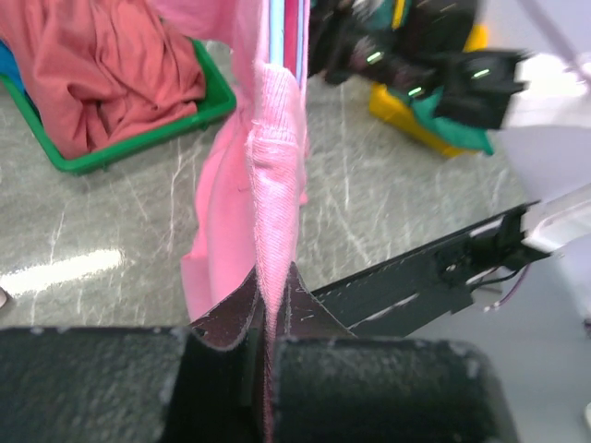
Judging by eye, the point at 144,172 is 19 inches from the camera.
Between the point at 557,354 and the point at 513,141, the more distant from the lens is the point at 513,141.
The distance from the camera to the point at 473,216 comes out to 29 inches.
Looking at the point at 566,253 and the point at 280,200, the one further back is the point at 566,253.
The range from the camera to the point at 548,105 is 14 inches.
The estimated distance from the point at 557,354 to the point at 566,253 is 9 inches.
